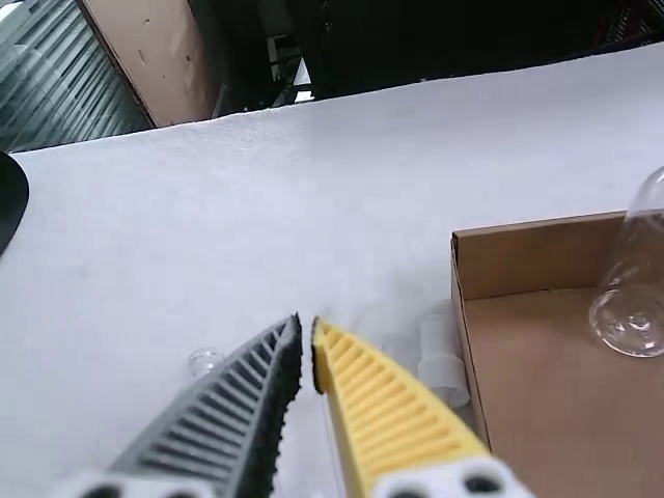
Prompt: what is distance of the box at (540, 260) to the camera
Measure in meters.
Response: Roughly 0.249 m

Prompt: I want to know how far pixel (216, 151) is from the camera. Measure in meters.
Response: Roughly 0.420 m

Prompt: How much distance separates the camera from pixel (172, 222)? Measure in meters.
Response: Roughly 0.371 m

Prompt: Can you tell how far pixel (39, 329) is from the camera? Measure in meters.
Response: Roughly 0.319 m

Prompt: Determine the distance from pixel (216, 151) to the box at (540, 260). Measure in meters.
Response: Roughly 0.285 m

